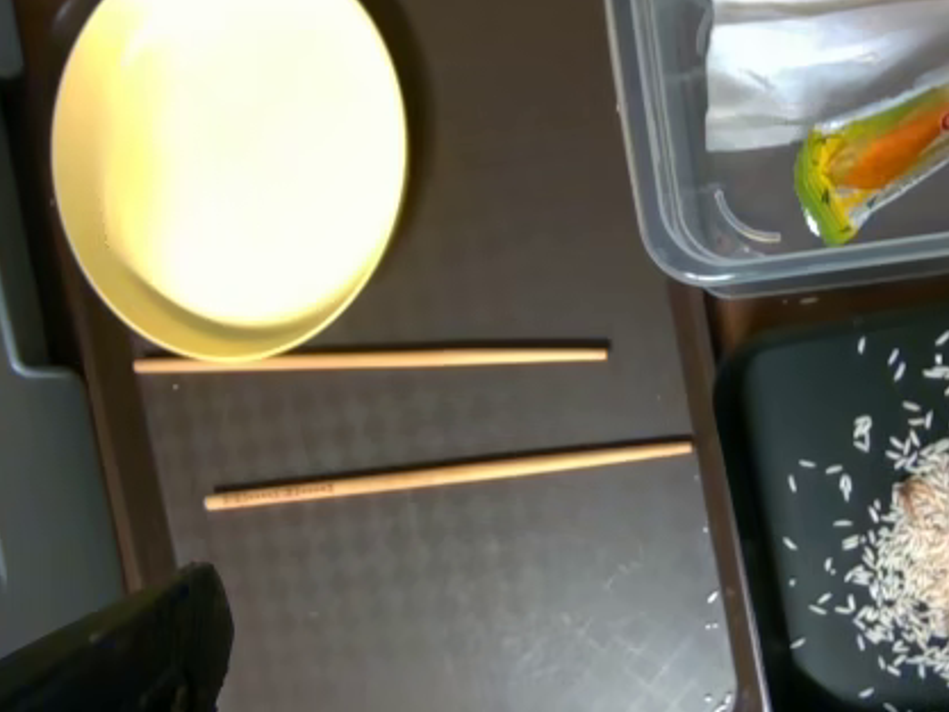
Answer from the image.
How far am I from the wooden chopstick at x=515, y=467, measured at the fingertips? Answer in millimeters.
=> 230 mm
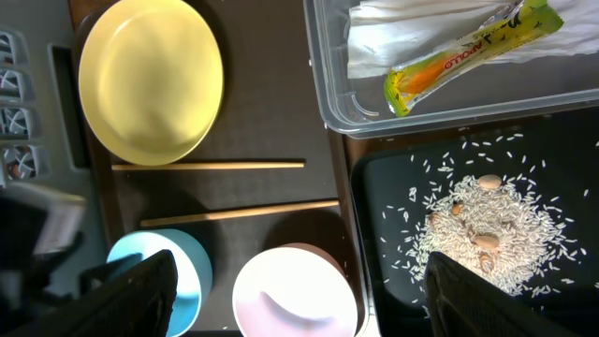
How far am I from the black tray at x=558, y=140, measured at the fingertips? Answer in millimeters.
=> 285 mm
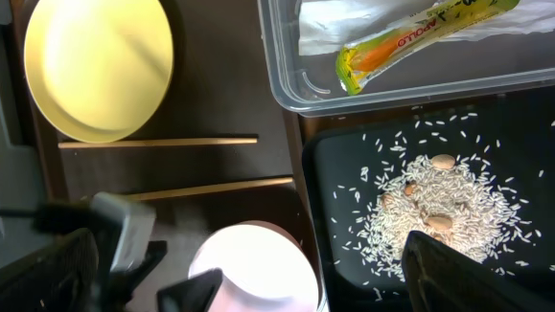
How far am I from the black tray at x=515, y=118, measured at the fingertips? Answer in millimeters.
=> 287 mm
